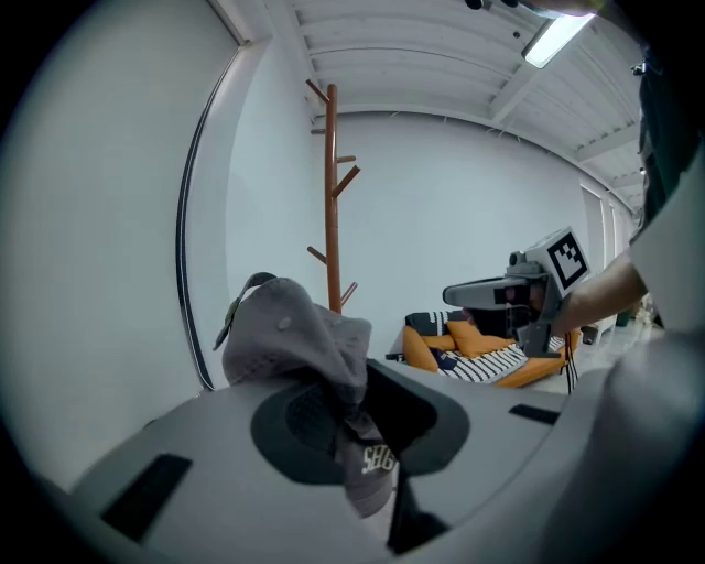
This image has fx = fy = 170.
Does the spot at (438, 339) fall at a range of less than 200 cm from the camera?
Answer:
Yes
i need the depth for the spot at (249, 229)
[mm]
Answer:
Along the camera's viewing axis, the spot at (249, 229) is 575 mm out.
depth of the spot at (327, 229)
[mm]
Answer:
From where the picture was taken, the spot at (327, 229) is about 386 mm away.
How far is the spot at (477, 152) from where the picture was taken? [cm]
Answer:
The depth of the spot at (477, 152) is 124.9 cm.
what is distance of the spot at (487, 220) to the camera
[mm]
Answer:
From the lens, the spot at (487, 220) is about 1336 mm away.
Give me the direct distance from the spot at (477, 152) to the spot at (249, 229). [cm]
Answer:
A string stretched from the spot at (477, 152) to the spot at (249, 229) would measure 219.1 cm.
